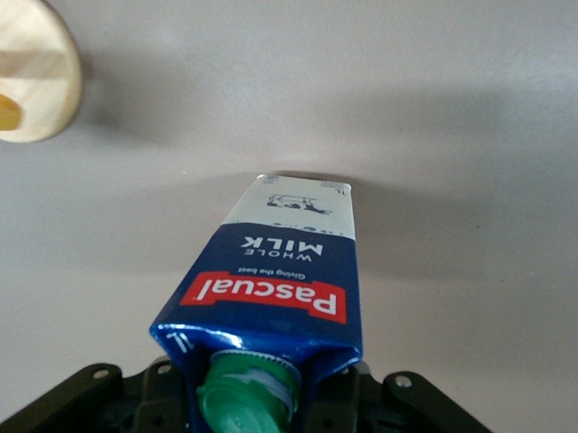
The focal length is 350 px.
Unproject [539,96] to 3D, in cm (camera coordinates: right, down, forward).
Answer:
(19.3, -9.6, 27.0)

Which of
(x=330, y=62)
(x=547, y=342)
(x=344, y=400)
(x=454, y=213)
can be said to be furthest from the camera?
(x=547, y=342)

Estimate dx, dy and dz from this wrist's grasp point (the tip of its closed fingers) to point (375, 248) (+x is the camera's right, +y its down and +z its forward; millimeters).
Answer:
(87, -36, 158)

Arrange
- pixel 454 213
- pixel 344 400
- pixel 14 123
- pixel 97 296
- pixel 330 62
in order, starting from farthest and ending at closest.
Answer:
1. pixel 97 296
2. pixel 454 213
3. pixel 330 62
4. pixel 14 123
5. pixel 344 400

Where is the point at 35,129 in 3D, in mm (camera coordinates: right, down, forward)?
(-228, -81, 309)

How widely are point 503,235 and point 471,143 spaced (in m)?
0.088

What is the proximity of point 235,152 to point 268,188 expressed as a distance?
0.102m

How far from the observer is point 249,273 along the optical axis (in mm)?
128

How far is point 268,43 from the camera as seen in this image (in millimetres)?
278

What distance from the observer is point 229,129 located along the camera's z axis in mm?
303

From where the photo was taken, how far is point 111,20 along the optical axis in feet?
0.935

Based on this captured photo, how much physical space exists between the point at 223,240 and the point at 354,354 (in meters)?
0.076

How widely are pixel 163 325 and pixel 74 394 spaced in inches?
1.33

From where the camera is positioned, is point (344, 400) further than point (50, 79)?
No

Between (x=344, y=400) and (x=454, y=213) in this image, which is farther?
(x=454, y=213)

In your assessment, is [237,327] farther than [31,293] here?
No

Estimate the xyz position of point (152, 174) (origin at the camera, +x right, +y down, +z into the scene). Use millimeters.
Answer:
(-130, -43, 324)

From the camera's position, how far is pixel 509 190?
0.964 ft

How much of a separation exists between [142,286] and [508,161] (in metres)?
0.363

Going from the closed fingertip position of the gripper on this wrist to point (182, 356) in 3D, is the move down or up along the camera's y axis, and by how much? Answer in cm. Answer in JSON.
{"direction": "up", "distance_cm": 2.0}

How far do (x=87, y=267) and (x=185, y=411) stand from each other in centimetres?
33.0

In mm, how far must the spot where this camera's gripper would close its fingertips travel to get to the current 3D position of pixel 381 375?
249

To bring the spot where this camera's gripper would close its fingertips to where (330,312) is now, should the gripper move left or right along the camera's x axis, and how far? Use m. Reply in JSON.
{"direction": "right", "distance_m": 0.023}

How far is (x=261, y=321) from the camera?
10.5cm

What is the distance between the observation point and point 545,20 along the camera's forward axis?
25.4 cm

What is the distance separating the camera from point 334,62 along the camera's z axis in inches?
10.92

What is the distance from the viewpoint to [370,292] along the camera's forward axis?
337 mm
